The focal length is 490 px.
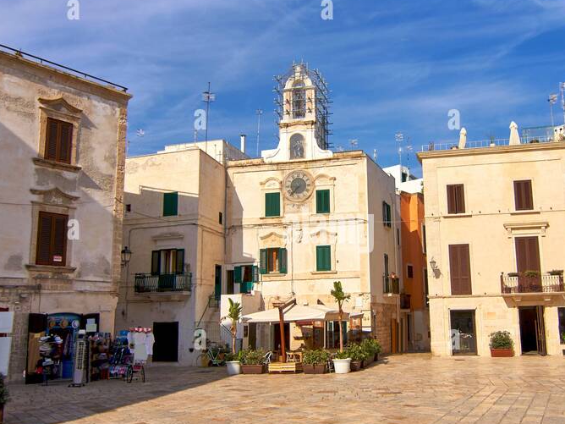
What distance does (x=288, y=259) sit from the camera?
2568 centimetres

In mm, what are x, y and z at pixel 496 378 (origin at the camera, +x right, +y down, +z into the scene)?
(6477, 5005, 13777)

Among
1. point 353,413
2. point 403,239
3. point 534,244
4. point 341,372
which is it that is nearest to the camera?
point 353,413

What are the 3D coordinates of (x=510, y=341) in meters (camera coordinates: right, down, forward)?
(11.05, 6.24, 22.25)

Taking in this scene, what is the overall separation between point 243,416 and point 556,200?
21081 mm

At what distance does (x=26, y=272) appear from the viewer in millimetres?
17429

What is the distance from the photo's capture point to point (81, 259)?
18.7 meters

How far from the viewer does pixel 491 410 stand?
344 inches

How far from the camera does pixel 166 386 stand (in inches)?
578

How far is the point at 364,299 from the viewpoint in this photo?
2401cm

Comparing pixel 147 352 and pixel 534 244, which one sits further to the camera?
pixel 534 244

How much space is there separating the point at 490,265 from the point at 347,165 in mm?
9035

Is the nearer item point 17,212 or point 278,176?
point 17,212

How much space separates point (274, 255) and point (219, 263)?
2.96 m

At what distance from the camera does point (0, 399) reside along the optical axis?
9107 millimetres

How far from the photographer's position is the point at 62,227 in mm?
18565

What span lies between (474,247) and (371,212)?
18.5 ft

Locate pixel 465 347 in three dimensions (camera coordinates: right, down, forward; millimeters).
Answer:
(9257, 6803, 23354)

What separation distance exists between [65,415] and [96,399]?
7.99 ft

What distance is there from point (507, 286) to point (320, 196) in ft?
34.5

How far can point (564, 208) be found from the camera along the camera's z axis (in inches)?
919

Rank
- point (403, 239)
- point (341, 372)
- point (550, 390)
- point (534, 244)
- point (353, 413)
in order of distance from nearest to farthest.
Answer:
point (353, 413), point (550, 390), point (341, 372), point (534, 244), point (403, 239)
